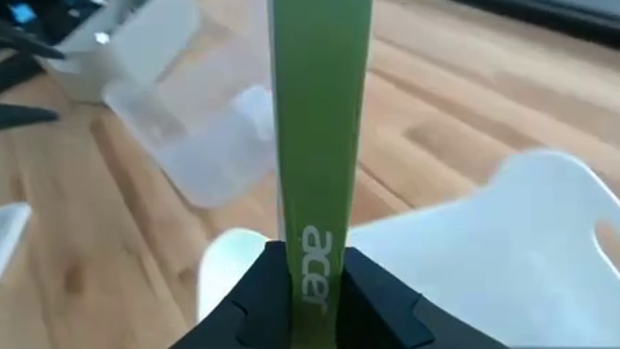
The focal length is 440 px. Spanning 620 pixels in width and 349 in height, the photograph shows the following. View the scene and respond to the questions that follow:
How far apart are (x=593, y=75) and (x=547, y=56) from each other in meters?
0.044

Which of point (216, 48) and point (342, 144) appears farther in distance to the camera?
point (216, 48)

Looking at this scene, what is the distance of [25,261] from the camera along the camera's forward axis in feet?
1.225

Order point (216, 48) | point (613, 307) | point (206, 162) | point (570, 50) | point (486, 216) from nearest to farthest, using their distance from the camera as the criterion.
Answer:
point (613, 307), point (486, 216), point (206, 162), point (570, 50), point (216, 48)

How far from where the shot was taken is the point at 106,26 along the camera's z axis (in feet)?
1.981

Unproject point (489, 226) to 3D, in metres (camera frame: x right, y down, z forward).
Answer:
(0.102, 0.030, 0.261)

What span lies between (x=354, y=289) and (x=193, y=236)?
293 millimetres

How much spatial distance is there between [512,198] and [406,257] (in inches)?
2.61

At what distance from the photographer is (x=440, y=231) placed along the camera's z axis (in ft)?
0.851

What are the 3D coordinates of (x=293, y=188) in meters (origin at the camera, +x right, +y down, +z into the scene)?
(-0.003, 0.002, 0.076)

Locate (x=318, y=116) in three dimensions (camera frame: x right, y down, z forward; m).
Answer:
(0.001, -0.009, 0.070)

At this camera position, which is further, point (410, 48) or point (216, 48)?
point (216, 48)

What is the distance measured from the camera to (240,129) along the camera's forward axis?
345 millimetres

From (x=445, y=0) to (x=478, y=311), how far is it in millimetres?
394

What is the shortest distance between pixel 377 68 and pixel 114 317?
33.4cm

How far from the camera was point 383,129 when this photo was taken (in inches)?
15.50

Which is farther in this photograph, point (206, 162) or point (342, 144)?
point (206, 162)

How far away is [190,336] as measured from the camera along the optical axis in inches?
2.42

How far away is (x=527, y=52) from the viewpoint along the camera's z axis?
16.71 inches

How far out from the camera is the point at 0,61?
2.153ft

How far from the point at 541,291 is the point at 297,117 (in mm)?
226

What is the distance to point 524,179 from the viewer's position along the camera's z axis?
245mm

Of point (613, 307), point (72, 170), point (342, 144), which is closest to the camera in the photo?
point (342, 144)
